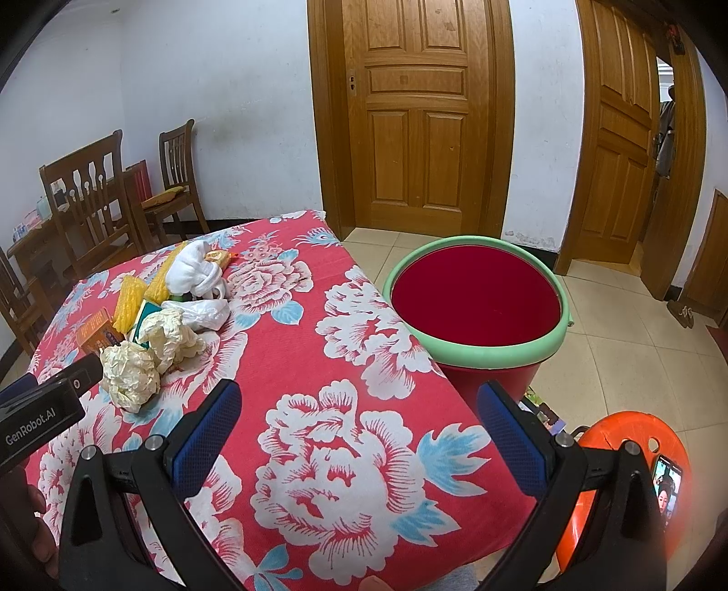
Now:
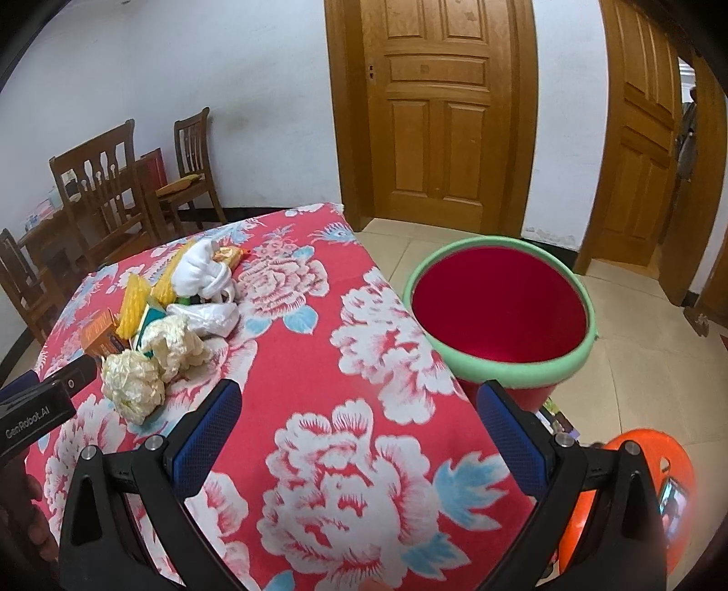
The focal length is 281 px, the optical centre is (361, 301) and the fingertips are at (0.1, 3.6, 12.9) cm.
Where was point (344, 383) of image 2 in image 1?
[329, 366]
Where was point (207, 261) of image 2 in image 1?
[200, 260]
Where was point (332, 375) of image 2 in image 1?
[318, 359]
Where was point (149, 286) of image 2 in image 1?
[144, 284]
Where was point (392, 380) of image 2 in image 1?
[374, 362]
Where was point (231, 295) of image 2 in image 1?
[222, 293]
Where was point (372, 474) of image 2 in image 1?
[359, 446]
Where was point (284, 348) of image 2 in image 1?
[272, 338]
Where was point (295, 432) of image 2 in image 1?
[284, 411]
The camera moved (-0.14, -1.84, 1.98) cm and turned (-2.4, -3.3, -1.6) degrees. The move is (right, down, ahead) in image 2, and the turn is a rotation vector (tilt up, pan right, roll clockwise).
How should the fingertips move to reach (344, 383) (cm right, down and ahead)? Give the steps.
Same point in image 1: (329, 366)
Lens distortion: small
With the camera's turn undone = (329, 366) rotated by (2.4, 3.3, 1.6) degrees = (344, 353)
Shift in y = 353 - 383 = -30 px
Pixels from centre = 353 - 301 = 52 px
Depth = (focal length * move down - pixels from centre * move ahead) / shift = (281 * (-1.84) - 52 * 1.98) / (-30) = (-517.04 - 102.96) / (-30) = -620 / (-30) = 20.7 cm
Right of the camera ≈ -1.3 cm
Down from the camera ≈ 6.2 cm
From the fingertips = (right, down, depth) - fingertips = (-1.3, 6.2, 20.7) - (0.1, 3.6, 12.9) = (-1.4, 2.6, 7.8) cm
Is that point where the fingertips would close? no
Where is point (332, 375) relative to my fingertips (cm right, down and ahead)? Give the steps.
Same point in image 1: (318, 359)
Lens distortion: small
With the camera's turn undone = (318, 359) rotated by (2.4, 3.3, 1.6) degrees = (333, 345)
Shift in y = 345 - 375 = -30 px
Pixels from centre = 345 - 301 = 44 px
Depth = (focal length * move down - pixels from centre * move ahead) / shift = (281 * (-1.84) - 44 * 1.98) / (-30) = (-517.04 - 87.12) / (-30) = -604.16 / (-30) = 20.1 cm
Right of the camera ≈ -2.2 cm
Down from the camera ≈ 5.4 cm
From the fingertips = (right, down, depth) - fingertips = (-2.2, 5.4, 20.1) - (0.1, 3.6, 12.9) = (-2.3, 1.8, 7.2) cm
Is that point where the fingertips would close? no
